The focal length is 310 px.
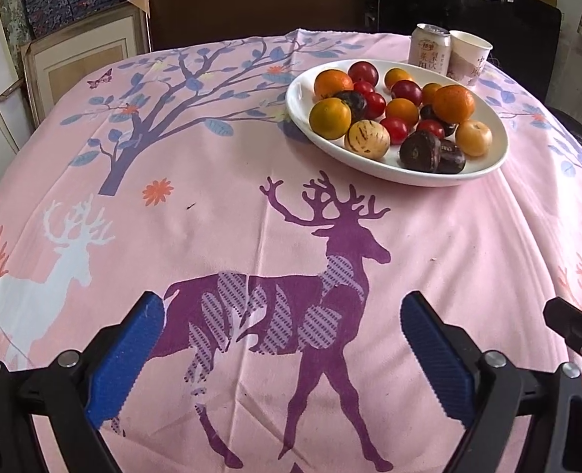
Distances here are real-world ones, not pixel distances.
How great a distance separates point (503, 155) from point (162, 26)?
1.175 meters

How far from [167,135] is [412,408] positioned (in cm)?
34.9

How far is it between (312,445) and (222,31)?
1.206m

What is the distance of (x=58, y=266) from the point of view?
0.699 feet

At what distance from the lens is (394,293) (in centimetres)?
20.3

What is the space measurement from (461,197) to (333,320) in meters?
0.171

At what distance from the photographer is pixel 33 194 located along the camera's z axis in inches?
10.39

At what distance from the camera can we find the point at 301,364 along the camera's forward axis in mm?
177

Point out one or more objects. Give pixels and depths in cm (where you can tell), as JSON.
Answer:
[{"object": "paper cup", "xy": [469, 53], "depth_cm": 33.6}, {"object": "pink printed tablecloth", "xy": [211, 203], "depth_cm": 25.4}, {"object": "white plate", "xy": [302, 121]}, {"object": "striped pepino melon", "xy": [366, 139], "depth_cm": 24.7}, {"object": "drink can", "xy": [430, 44], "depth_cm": 34.0}]

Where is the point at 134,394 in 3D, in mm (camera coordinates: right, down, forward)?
(-98, 103, 160)

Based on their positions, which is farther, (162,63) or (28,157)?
(162,63)

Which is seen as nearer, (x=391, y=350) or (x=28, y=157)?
(x=391, y=350)

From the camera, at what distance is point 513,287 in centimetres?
19.5

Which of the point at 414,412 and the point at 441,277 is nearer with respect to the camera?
the point at 414,412

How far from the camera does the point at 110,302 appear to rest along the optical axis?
0.652 feet

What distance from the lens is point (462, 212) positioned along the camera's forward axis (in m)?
0.244

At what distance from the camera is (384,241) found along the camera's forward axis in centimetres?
22.9

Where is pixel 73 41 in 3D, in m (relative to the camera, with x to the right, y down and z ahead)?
(-0.856, -0.749, 0.797)
